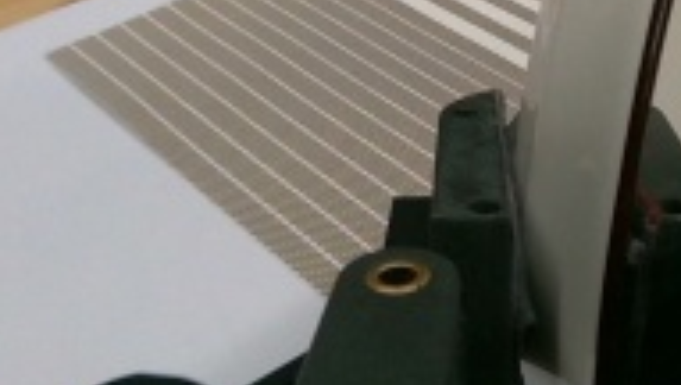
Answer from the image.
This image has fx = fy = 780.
Question: Does the point at <561, 12> appear closer to the camera than the point at <315, 237> in this picture? Write 1 for yes and 0 for no.
Answer: 1

Question: Camera-to-point at <205, 33> range?
Answer: Approx. 0.379m.

Question: How far away does the point at <8, 344> sit from the point where this was shot?
Answer: Approx. 0.264m.

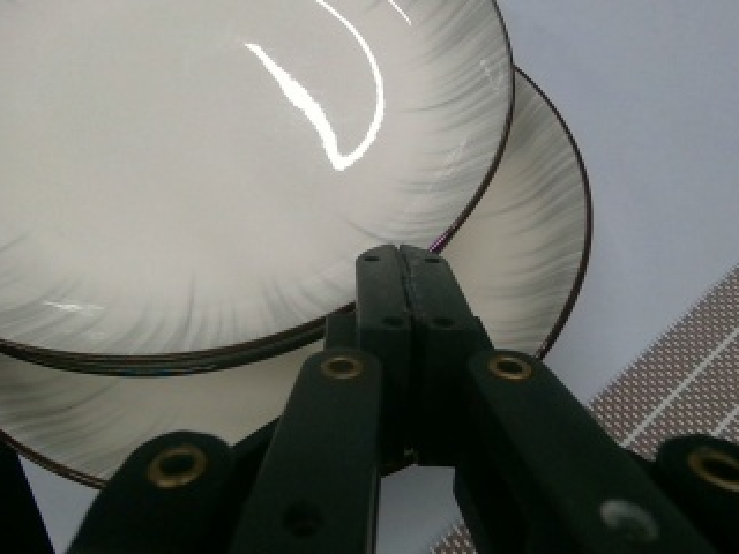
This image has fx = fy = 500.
Question: Does the point at <5, 483> appear closer to the camera than the point at <541, 49> in this picture? Write 1 for yes and 0 for no.
Answer: 1

Question: Camera-to-point at <691, 169> range?
Answer: Approx. 0.184m.

Question: How far away does the point at <596, 153> sit from the point where this was shot?
Answer: Approx. 0.189m.

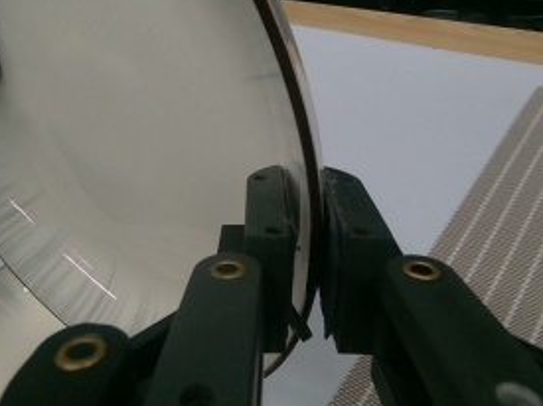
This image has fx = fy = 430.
Question: Does the point at <101, 263> appear closer to the camera than the point at <386, 365> in this picture? Write 1 for yes and 0 for no.
Answer: 0

Question: Camera-to-point at <423, 300> range?
Answer: Approx. 0.063m.

Question: How far away does the point at <382, 235> sit from the point where this was shot?
Answer: Approx. 0.076m.

